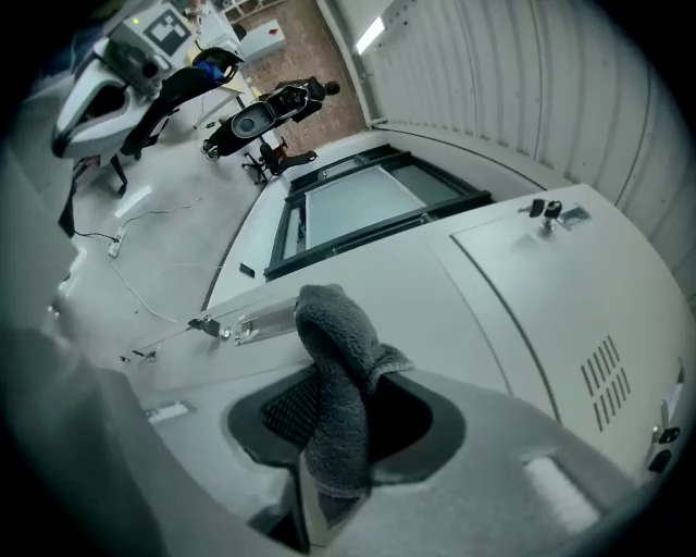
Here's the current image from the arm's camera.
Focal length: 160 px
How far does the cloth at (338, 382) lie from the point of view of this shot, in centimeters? about 8.3cm
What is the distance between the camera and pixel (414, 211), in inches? about 49.2in
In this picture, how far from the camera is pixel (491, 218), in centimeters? about 15.8cm
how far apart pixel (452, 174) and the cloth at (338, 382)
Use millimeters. about 2318mm
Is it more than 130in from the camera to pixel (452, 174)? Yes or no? no
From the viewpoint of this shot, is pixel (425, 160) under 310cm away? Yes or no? yes
